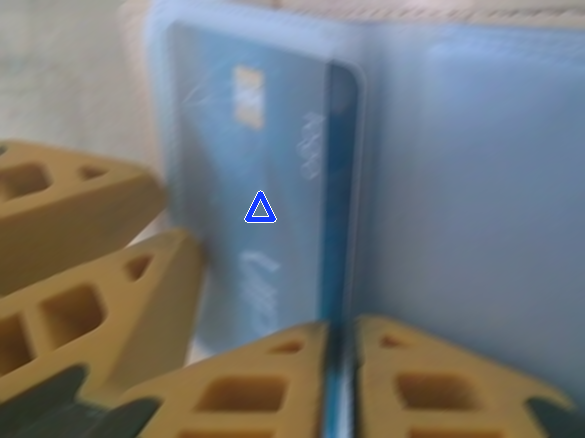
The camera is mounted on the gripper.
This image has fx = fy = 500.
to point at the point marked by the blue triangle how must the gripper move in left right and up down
left by 1.8 centimeters, up by 1.4 centimeters
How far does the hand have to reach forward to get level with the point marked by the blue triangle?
2.4 centimeters
